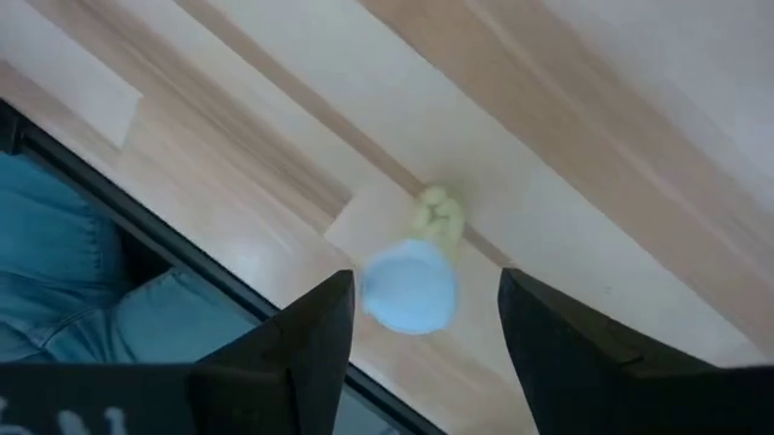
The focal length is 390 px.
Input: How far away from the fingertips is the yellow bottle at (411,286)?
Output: About 0.5 centimetres from the yellow bottle at (411,286).
